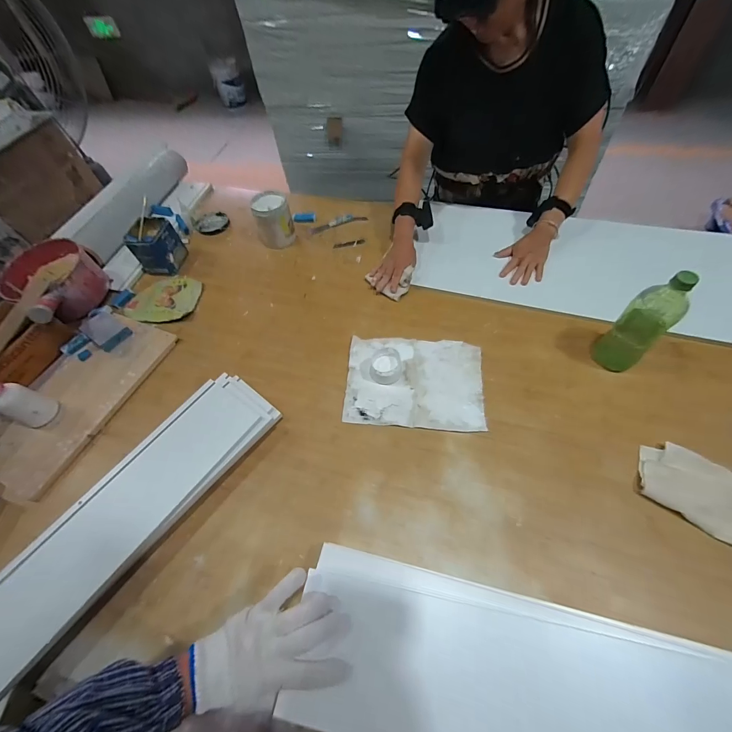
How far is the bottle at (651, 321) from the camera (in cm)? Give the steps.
Opposite edges: (599, 366), (694, 272)
Real size: about 24.1 cm
Size in pixels = sqrt((694 - 599)^2 + (366 - 272)^2) = 134 px
Focal length: about 330 px
Distance = focal length * real size / size in pixels = 330 * 24.1 / 134 = 59.4 cm
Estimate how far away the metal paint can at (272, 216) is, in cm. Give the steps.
Opposite edges: (264, 191), (282, 248)
Real size: about 16.8 cm
Size in pixels = sqrt((282 - 264)^2 + (248 - 191)^2) = 60 px
Distance = focal length * real size / size in pixels = 330 * 16.8 / 60 = 92.4 cm
